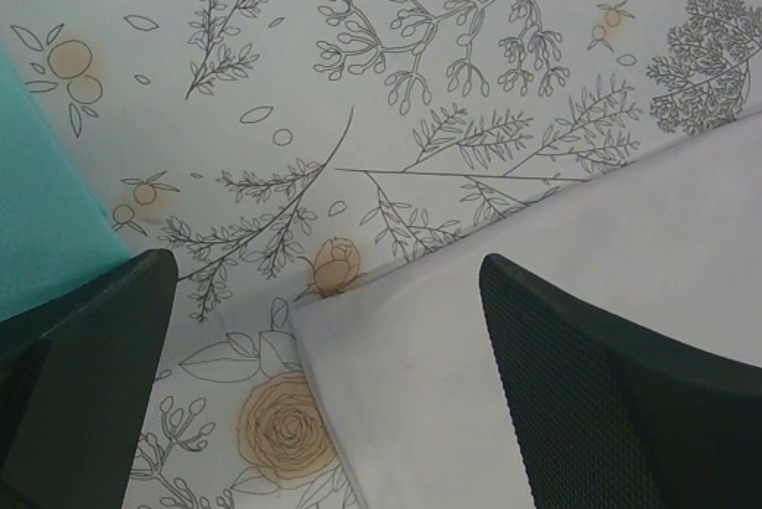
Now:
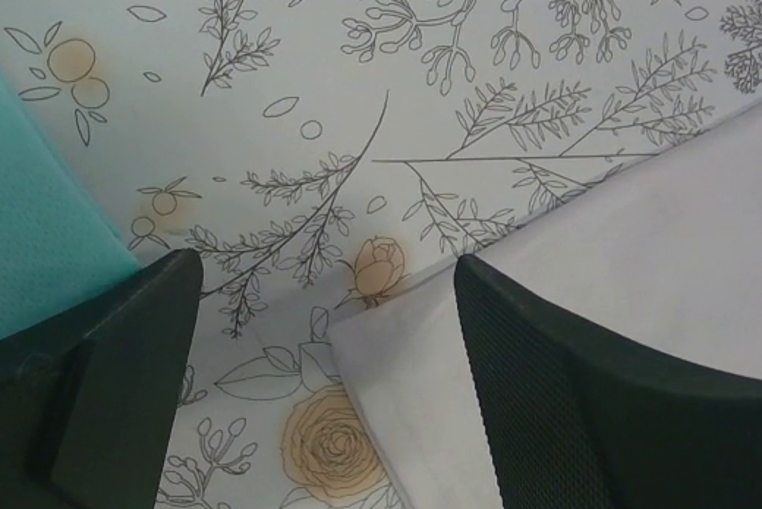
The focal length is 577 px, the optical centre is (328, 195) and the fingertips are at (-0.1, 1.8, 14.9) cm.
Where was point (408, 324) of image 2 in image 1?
[364, 316]
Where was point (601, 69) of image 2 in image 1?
[542, 102]
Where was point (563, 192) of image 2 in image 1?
[505, 209]
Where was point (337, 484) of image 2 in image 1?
[287, 466]
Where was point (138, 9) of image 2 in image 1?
[134, 18]
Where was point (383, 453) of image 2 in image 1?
[336, 438]
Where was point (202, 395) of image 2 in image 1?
[167, 374]
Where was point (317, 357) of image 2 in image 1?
[275, 345]
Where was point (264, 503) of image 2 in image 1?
[217, 481]
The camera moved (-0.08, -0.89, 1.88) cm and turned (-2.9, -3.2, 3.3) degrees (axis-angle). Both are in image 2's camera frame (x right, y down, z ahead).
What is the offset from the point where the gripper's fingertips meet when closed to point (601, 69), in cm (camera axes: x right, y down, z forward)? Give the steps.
Same point in image 1: (542, 102)
Lens distortion: small
Corrected for the turn = (542, 102) rotated by (2.9, 3.2, -3.3) degrees = (575, 56)
Disparity in x = 575 − 601 = -26 px
Pixels from centre = 575 − 328 = 247 px
Depth = (focal length × move right − pixels from centre × move ahead) ÷ disparity = (577 × (-0.08) − 247 × 1.88) ÷ (-26) = (-46.16 − 464.36) ÷ (-26) = -510.52 ÷ (-26) = 19.6 cm
Right of the camera = (x − centre x) × depth ÷ focal length = (601 − 328) × 19.6 ÷ 577 = 9.3 cm
Down from the camera = (y − centre y) × depth ÷ focal length = (69 − 195) × 19.6 ÷ 577 = -4.3 cm
From the fingertips = (right, down, depth) − fingertips = (9.3, -4.3, 19.6) − (-0.1, 1.8, 14.9) = (9.4, -6.1, 4.7) cm
Would the fingertips close on that exact spot? no
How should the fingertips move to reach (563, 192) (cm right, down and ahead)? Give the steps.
Same point in image 1: (505, 209)
Lens distortion: small
Corrected for the turn = (505, 209) rotated by (2.9, 3.2, -3.3) degrees = (541, 168)
Disparity in y = 168 − 192 = -24 px
Pixels from centre = 168 − 195 = -27 px
Depth = (focal length × move down − pixels from centre × move ahead) ÷ disparity = (577 × (-0.89) − (-27) × 1.88) ÷ (-24) = (-513.53 − (-50.76)) ÷ (-24) = -462.77 ÷ (-24) = 19.3 cm
Right of the camera = (x − centre x) × depth ÷ focal length = (563 − 328) × 19.3 ÷ 577 = 7.9 cm
Down from the camera = (y − centre y) × depth ÷ focal length = (192 − 195) × 19.3 ÷ 577 = -0.1 cm
From the fingertips = (right, down, depth) − fingertips = (7.9, -0.1, 19.3) − (-0.1, 1.8, 14.9) = (8.0, -1.9, 4.4) cm
Would the fingertips close on that exact spot? no
